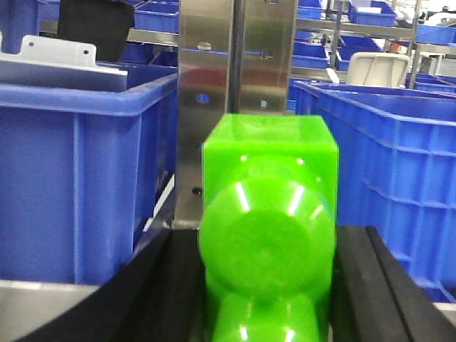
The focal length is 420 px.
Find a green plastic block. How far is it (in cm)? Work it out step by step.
Pixel: (270, 181)
Edge pixels: (199, 235), (336, 238)
Size in the image = √((336 - 199)² + (238 - 235)²) = 137 px
Actual size ≈ 3.0 cm
Depth = focal length × actual size / size in the image = 420 × 3.0 / 137 = 9.2 cm
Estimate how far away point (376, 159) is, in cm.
39.2
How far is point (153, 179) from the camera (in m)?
0.41
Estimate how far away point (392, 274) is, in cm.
8.7
